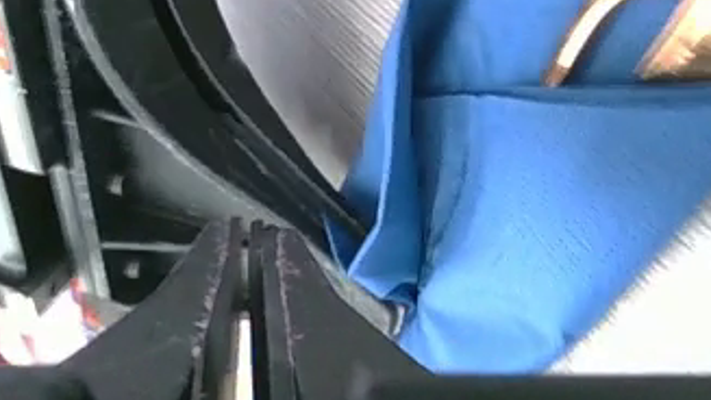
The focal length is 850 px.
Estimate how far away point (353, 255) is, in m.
0.22
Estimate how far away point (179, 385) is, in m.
0.08
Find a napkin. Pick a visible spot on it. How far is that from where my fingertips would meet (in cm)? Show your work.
Where the fingertips would meet: at (248, 241), depth ≈ 14.9 cm
Napkin: at (518, 198), depth ≈ 17.8 cm
Forward = object depth − fingertip depth = 17.8 − 14.9 = 2.9 cm
Right of the fingertips ≈ 5.6 cm
Down from the fingertips ≈ -0.5 cm
Distance = √(forward² + right² + down²) = √(2.9² + 5.6² + (-0.5)²) = 6.3 cm
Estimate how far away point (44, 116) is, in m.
0.20
